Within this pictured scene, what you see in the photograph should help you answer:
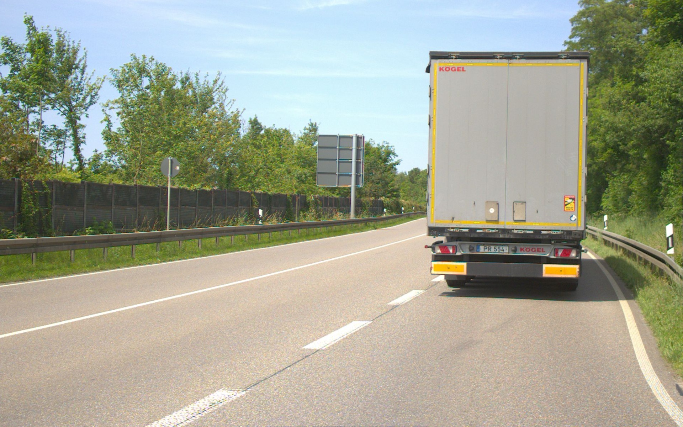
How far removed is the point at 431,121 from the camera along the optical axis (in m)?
19.4

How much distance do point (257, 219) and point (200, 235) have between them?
13.2 metres

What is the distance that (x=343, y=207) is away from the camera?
72501 mm

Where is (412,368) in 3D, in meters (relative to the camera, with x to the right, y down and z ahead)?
(0.69, 1.48, 11.43)

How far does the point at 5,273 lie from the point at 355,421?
52.2 feet

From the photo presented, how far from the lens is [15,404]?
915cm

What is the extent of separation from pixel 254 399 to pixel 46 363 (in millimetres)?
2970

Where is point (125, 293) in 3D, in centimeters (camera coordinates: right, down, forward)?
(-364, 141, 2074)

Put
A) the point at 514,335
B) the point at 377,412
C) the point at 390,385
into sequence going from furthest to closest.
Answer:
1. the point at 514,335
2. the point at 390,385
3. the point at 377,412

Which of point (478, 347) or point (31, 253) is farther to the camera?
point (31, 253)

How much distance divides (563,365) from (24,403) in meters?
5.41

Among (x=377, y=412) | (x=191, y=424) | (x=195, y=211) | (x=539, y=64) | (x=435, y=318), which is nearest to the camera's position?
(x=191, y=424)

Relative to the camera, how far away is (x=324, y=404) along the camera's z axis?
923cm

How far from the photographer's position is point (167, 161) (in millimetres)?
44214

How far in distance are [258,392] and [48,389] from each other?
1703mm

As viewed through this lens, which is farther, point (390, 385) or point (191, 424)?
point (390, 385)

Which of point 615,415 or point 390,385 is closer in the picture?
point 615,415

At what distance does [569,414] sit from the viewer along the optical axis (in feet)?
30.1

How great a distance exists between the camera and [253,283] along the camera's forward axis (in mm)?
23417

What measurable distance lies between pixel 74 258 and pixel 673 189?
116 feet

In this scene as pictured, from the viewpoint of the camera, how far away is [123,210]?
33300 millimetres

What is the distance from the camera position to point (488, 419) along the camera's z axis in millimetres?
8837

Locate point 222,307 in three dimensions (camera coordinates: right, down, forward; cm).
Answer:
(-171, 144, 1796)
